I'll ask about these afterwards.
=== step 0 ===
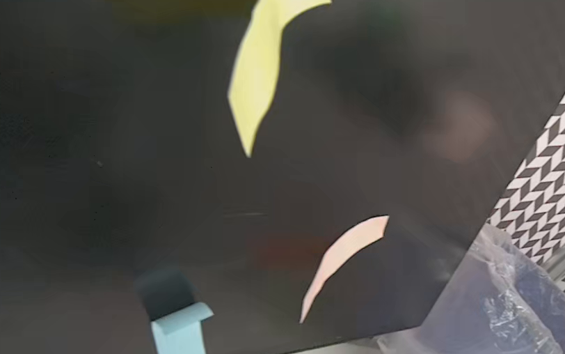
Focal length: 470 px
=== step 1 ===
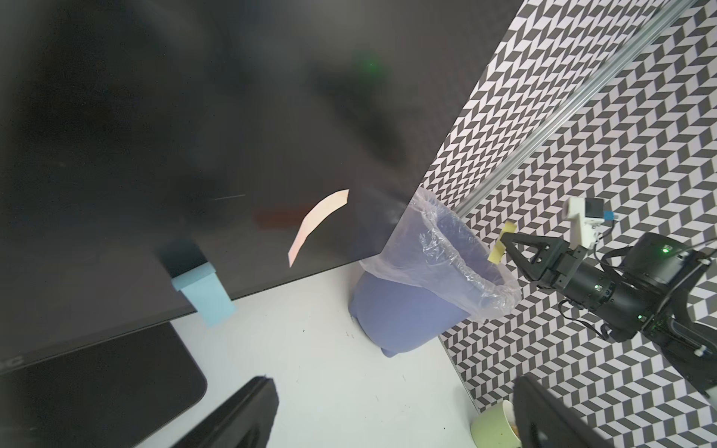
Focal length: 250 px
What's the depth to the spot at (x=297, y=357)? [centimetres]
Around 42.5 cm.
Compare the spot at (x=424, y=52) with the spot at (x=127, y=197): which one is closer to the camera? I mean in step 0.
The spot at (x=127, y=197).
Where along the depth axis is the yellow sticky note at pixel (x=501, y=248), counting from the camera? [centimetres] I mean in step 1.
Around 40.2 cm.
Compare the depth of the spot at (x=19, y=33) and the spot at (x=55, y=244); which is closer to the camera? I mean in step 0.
The spot at (x=19, y=33).
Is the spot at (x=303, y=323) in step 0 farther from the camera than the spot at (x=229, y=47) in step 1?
Yes.
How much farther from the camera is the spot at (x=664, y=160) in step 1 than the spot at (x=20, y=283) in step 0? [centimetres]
40.9 cm.
